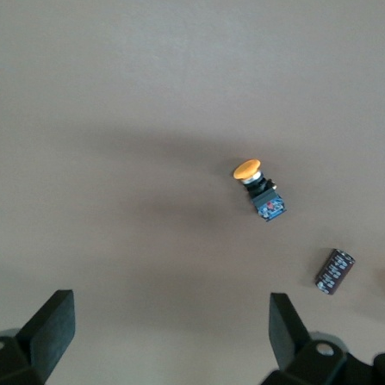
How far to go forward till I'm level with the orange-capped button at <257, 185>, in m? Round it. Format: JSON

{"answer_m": 0.28}

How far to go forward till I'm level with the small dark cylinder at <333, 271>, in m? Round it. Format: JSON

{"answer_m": 0.30}

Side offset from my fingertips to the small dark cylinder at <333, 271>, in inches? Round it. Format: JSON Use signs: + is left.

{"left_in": -8}

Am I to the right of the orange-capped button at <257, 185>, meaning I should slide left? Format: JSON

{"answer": false}

